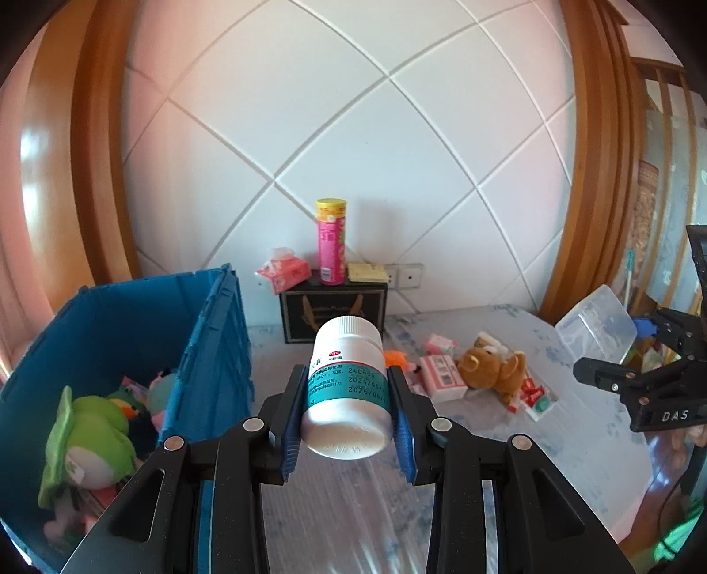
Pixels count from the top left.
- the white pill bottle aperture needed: 3.0 cm
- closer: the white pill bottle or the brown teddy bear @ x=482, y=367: the white pill bottle
